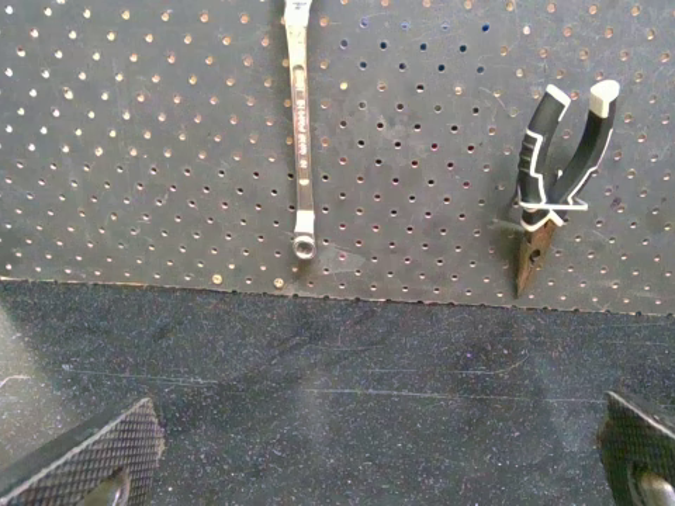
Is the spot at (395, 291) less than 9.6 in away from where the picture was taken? Nope.
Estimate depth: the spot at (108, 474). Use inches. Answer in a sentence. From the viewpoint of this photo, the spot at (108, 474) is 3.4 in away.
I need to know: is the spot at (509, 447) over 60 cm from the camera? Nope.
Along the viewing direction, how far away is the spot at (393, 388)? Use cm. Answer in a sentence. The spot at (393, 388) sits 29.6 cm from the camera.
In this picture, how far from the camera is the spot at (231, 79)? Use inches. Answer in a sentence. The depth of the spot at (231, 79) is 12.4 in.
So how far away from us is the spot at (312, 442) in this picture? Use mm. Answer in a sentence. The spot at (312, 442) has a depth from the camera of 263 mm.
